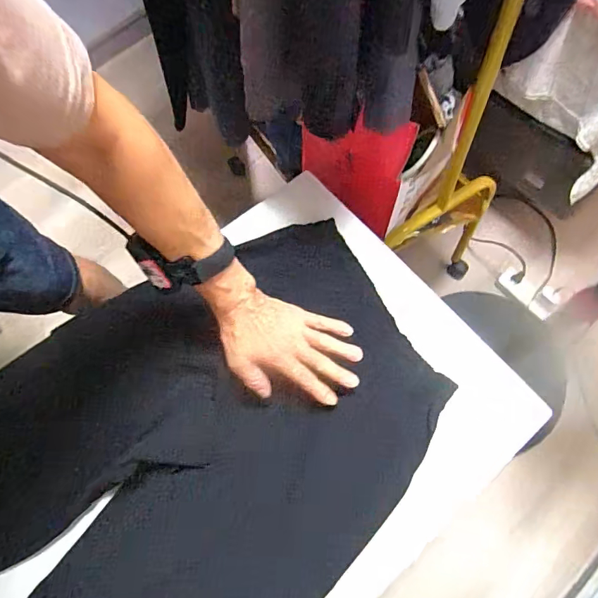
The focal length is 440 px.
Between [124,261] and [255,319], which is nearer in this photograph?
[255,319]

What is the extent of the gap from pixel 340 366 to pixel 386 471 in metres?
0.14

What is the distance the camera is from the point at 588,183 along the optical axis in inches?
33.39

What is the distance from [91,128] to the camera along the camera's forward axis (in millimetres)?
322

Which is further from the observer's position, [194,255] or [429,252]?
[429,252]

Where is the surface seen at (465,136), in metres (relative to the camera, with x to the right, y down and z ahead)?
(0.245, -0.234, 0.652)

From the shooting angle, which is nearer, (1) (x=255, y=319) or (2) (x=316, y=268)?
(1) (x=255, y=319)

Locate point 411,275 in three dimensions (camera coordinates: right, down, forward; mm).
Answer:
(162, -30, 624)

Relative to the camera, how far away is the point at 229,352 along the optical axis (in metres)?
0.50

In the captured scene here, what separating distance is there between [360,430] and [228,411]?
0.17 meters

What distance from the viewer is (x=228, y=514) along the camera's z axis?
0.52m

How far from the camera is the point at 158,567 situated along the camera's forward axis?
0.50 m

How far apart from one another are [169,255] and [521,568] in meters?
0.90

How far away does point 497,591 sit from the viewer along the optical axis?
0.80 m

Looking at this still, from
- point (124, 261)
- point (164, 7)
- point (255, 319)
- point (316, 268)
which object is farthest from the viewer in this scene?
point (124, 261)

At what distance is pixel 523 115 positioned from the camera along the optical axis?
0.89 meters

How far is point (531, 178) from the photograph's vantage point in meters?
1.00

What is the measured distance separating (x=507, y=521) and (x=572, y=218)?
71.6 centimetres

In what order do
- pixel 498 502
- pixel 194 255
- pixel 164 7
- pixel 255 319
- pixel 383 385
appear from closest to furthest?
pixel 194 255 → pixel 255 319 → pixel 383 385 → pixel 164 7 → pixel 498 502

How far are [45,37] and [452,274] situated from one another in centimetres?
99.0

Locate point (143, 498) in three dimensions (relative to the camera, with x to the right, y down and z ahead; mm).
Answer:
(-187, 244, 520)

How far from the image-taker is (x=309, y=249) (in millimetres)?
630

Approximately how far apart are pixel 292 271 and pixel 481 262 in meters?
0.65
